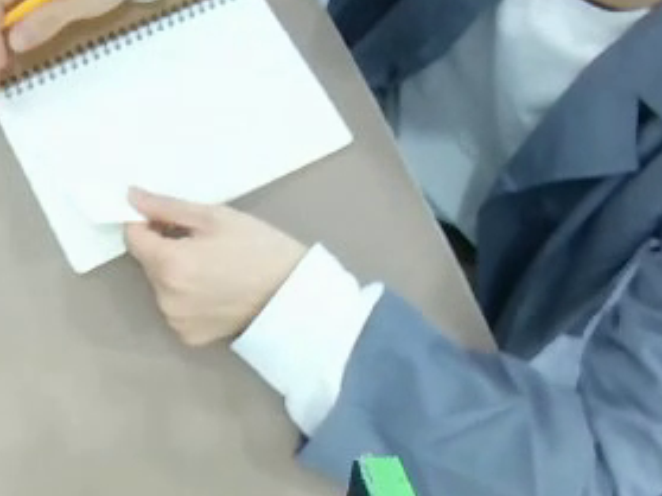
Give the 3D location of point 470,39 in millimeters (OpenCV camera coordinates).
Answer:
(112, -161, 657)

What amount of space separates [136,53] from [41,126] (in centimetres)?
8.5

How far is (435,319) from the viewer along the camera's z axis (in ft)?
1.885

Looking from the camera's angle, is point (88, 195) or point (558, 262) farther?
point (558, 262)

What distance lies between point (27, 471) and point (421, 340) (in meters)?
0.249

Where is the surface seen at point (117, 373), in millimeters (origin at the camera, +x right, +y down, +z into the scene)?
(-131, 78, 517)

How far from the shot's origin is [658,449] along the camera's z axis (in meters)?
0.502

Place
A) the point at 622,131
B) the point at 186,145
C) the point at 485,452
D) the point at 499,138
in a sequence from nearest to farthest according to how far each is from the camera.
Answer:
the point at 485,452
the point at 622,131
the point at 186,145
the point at 499,138

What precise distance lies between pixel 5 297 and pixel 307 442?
8.20 inches

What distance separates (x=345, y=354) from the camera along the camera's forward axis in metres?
0.486

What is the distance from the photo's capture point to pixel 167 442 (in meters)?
0.512

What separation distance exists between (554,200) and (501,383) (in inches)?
6.76

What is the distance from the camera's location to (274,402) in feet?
1.751

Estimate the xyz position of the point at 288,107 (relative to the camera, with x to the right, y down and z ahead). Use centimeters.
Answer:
(-2.8, -9.7, 59.2)

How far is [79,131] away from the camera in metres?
0.554

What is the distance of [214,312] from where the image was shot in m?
0.493

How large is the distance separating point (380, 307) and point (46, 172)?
234 millimetres

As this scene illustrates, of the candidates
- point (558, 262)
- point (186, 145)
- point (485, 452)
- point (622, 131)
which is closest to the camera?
point (485, 452)

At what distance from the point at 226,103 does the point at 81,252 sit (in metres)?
0.144

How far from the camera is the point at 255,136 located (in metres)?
0.580

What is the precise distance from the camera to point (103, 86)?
56.6 centimetres

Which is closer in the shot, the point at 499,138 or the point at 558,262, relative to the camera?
the point at 558,262

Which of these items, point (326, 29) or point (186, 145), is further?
point (326, 29)
